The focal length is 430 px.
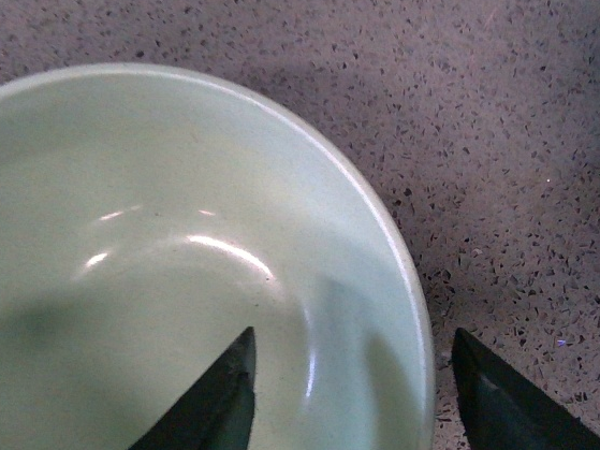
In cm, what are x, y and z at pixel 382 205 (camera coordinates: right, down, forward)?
(1.6, -0.4, 8.2)

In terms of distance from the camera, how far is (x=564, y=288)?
129mm

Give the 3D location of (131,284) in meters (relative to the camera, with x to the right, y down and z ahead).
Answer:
(-0.051, 0.018, 0.129)

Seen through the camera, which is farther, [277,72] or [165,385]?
[277,72]

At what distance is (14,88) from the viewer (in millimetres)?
86

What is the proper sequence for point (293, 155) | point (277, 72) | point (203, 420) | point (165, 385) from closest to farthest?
point (203, 420) < point (293, 155) < point (165, 385) < point (277, 72)

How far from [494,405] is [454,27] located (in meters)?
0.12

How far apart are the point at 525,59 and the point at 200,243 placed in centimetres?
12.4

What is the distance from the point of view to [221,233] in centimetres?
13.0

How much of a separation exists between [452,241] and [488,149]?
3.3 cm

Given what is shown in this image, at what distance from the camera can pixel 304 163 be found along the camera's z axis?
0.305ft

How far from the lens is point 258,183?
11.5cm

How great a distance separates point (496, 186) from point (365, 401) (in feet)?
0.26

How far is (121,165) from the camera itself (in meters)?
0.12

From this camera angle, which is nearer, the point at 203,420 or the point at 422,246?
the point at 203,420

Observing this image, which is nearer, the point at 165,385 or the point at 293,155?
the point at 293,155

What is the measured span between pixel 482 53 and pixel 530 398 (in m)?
0.12

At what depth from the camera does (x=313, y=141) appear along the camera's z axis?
8.4 cm

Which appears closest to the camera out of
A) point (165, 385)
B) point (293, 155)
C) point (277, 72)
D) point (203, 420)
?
point (203, 420)

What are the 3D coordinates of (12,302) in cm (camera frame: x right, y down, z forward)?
(-8.0, 2.2, 11.9)

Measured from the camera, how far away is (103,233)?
129 mm

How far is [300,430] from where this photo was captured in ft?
0.40

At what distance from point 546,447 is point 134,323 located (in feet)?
0.36
